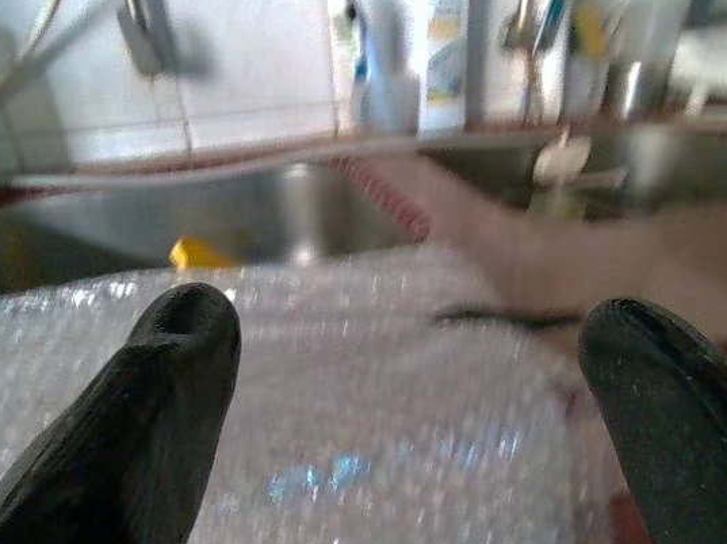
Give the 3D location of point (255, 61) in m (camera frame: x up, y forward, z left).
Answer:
(0.255, 0.668, 0.131)

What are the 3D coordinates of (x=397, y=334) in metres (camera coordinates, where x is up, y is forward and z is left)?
(-0.030, 0.254, -0.016)

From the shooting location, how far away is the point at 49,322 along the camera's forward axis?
0.272 metres

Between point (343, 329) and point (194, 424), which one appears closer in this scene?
point (194, 424)

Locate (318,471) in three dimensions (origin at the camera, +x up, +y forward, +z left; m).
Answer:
(-0.071, 0.191, 0.016)

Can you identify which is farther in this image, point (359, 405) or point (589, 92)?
point (589, 92)

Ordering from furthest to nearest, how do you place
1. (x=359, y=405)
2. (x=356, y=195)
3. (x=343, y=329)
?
(x=356, y=195)
(x=343, y=329)
(x=359, y=405)

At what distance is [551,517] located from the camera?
0.204 m

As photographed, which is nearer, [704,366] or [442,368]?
[704,366]

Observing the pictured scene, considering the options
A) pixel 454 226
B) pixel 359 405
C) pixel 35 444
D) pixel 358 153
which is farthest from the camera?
pixel 358 153

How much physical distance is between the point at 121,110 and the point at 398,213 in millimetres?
386

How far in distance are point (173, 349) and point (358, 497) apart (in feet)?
0.444

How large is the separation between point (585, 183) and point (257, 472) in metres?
0.684

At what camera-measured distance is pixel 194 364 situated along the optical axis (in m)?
0.080

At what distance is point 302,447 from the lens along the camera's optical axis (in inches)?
7.75

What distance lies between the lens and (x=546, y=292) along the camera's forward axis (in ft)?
1.032

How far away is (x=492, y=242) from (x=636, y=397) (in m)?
0.305

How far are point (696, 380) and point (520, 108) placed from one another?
2.534 feet

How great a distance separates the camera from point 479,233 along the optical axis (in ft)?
1.311

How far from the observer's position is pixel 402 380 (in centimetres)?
22.4

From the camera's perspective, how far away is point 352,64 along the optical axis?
24.44 inches

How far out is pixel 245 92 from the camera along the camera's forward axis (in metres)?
0.679

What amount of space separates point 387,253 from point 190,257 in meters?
0.295
